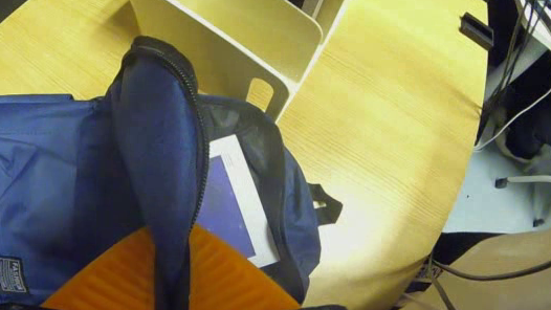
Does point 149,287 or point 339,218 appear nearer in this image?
point 149,287

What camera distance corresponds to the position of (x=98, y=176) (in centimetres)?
29.6

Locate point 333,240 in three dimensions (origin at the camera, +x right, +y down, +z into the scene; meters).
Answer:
(0.074, 0.114, 0.384)

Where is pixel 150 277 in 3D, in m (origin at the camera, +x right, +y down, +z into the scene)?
(-0.037, 0.048, 0.101)

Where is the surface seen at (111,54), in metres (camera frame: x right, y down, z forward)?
(-0.210, -0.146, 0.377)

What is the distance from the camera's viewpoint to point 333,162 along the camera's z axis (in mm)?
408

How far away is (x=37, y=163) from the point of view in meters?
0.28

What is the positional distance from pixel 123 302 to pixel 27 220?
0.26m

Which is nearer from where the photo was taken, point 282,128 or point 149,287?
point 149,287

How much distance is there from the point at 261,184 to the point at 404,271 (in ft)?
0.80

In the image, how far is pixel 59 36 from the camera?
362 millimetres

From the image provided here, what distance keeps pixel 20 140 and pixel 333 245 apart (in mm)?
373

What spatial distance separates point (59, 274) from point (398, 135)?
432 millimetres

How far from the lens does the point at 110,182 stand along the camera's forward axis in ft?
0.98

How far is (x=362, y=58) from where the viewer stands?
45.5cm

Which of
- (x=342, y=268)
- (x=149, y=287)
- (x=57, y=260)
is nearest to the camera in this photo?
(x=149, y=287)

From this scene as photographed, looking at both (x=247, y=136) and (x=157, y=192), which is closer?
(x=157, y=192)

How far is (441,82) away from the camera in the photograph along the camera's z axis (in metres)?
0.47

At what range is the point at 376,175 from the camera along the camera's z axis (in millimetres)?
414

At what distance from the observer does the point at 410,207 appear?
0.41 meters

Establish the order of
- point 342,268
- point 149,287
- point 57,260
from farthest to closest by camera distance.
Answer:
point 342,268 → point 57,260 → point 149,287

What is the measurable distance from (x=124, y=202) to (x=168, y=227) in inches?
8.16
